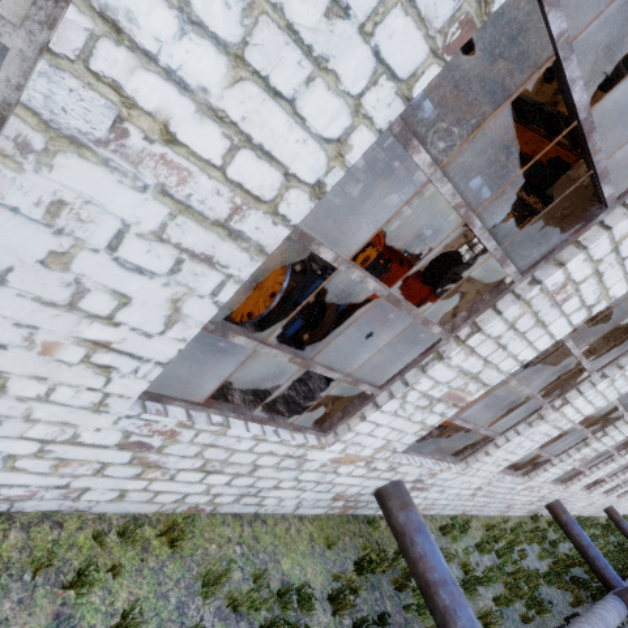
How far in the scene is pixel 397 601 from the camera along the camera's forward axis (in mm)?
7317

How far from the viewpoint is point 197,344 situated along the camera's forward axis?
746 cm

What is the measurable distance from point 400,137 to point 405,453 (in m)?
5.71

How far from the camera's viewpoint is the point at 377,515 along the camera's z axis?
8740 millimetres

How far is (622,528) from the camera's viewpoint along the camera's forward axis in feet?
80.9

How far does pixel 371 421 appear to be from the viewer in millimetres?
5439

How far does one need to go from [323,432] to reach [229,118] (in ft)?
14.0

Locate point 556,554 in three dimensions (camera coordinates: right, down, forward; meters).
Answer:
(8.69, 8.66, 15.72)

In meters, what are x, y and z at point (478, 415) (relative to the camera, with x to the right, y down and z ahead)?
(3.60, 2.25, 9.51)

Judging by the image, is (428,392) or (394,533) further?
(394,533)

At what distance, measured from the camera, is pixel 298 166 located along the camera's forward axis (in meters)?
2.52

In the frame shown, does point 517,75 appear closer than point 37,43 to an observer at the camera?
No

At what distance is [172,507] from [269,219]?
4128 mm

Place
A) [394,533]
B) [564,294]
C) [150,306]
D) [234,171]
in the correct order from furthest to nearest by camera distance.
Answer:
[394,533]
[564,294]
[150,306]
[234,171]

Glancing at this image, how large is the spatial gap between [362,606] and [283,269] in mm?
5688

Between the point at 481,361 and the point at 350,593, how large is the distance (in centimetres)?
379

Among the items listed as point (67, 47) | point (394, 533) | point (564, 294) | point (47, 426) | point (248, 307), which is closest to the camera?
point (67, 47)

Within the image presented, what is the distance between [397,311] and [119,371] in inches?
323

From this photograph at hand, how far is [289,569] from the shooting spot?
6.01 meters

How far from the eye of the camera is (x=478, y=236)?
3.87 meters

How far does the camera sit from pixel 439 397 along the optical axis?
5697 mm

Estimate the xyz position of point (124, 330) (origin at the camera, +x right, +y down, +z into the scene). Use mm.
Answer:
(-1352, 119, 2882)

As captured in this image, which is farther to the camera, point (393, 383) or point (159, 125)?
point (393, 383)
